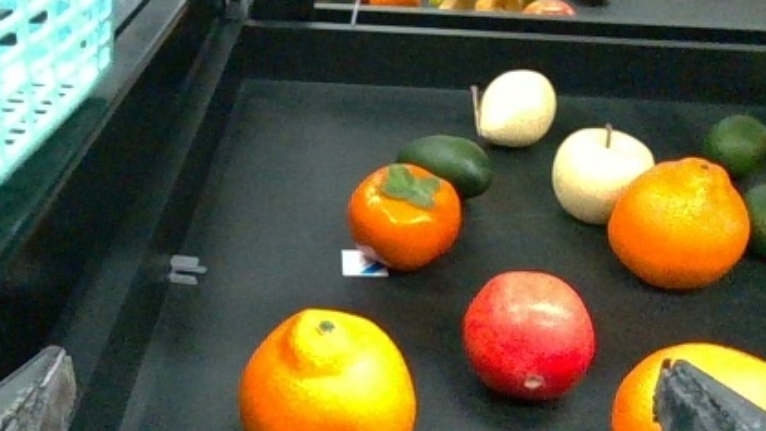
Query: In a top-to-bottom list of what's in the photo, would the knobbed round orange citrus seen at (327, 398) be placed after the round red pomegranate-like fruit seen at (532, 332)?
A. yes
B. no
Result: A
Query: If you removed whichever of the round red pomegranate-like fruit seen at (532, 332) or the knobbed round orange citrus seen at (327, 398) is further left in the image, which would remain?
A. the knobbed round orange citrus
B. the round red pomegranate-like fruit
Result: B
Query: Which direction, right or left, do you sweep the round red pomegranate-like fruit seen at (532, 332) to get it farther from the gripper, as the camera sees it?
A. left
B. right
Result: B
